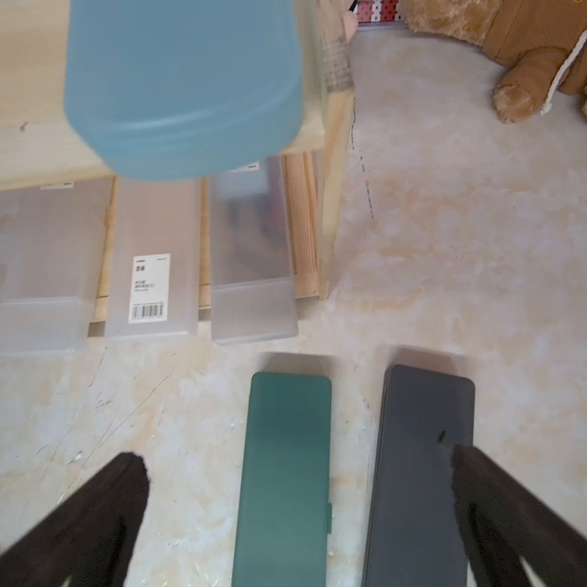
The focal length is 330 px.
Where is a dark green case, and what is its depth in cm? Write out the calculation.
Location: (282, 529)
Edge pixels: (242, 478), (328, 486)
Apparent span = √((328 − 242)² + (486 − 478)²) = 86 px
Physical span ≈ 6.8 cm
Depth = focal length × physical span ÷ apparent span = 330 × 6.8 ÷ 86 = 26.1 cm
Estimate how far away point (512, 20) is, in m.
0.335
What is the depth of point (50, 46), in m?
0.143
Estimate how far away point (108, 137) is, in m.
0.109
